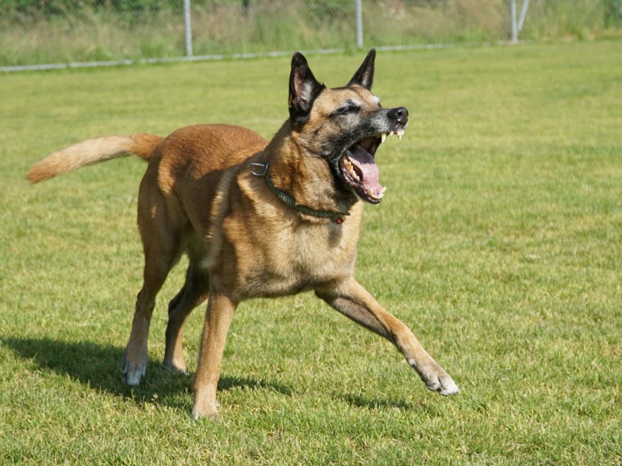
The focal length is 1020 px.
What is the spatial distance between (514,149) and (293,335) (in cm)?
678

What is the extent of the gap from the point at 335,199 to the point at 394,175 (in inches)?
241

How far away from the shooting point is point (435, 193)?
9.53 metres

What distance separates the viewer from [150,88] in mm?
20966

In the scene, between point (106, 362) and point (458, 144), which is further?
point (458, 144)

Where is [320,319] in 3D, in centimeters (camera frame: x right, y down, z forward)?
(6, 51, 602)

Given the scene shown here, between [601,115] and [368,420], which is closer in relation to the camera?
[368,420]

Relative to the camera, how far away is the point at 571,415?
4270 millimetres

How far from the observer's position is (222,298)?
4.57 metres

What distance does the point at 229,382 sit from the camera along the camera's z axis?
16.6 ft

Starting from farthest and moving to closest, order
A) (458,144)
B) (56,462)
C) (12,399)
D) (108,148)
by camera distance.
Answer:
(458,144), (108,148), (12,399), (56,462)

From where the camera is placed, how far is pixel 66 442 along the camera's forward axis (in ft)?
14.0

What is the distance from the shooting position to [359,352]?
17.6 ft

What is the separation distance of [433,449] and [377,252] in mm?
3543

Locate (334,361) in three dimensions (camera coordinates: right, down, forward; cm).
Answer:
(12, 66, 522)

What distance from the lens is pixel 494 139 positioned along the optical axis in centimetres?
1275

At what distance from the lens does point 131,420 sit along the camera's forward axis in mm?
4490

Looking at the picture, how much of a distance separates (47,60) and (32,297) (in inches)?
838

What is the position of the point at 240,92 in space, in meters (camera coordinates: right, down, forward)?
(-1.32, -2.64, 19.16)

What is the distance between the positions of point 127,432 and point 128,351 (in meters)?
0.99

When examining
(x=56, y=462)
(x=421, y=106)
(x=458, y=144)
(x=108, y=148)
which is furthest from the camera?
(x=421, y=106)

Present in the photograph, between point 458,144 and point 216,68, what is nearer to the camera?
point 458,144

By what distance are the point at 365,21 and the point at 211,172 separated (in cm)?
2541
